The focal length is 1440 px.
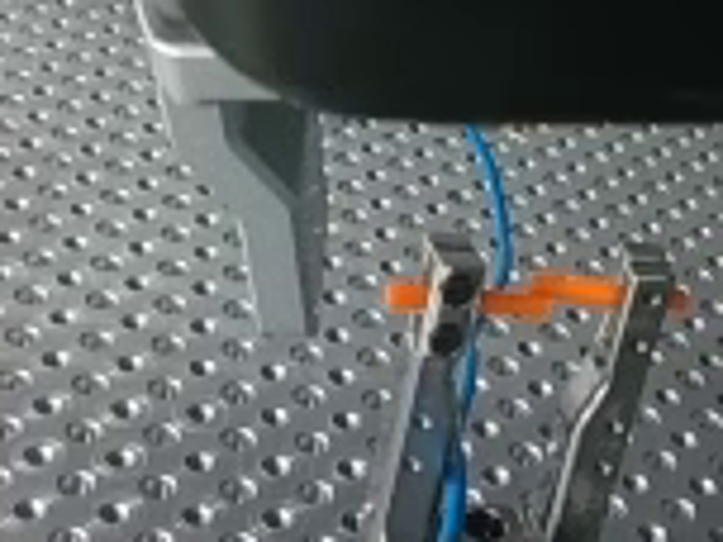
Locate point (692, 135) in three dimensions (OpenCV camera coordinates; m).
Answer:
(0.137, -0.056, 0.588)

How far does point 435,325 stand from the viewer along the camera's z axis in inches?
6.60

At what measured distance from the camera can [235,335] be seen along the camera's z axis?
0.43m

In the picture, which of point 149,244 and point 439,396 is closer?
point 439,396

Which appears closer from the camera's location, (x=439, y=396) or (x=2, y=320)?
(x=439, y=396)

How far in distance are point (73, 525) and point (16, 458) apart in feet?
0.09

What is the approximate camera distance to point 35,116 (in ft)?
1.72

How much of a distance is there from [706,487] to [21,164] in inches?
9.80

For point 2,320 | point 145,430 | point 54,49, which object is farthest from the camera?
point 54,49

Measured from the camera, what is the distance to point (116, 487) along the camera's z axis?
0.37 metres

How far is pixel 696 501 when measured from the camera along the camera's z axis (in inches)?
15.52

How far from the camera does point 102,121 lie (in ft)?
1.73

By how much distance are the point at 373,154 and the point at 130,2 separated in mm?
146

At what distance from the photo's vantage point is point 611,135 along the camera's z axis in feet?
1.89

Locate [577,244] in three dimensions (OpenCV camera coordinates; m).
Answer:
(0.076, -0.009, 0.502)

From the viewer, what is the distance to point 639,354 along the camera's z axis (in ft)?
0.58

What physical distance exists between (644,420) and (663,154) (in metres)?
0.17

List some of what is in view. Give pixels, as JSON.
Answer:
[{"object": "clip", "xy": [563, 297]}]
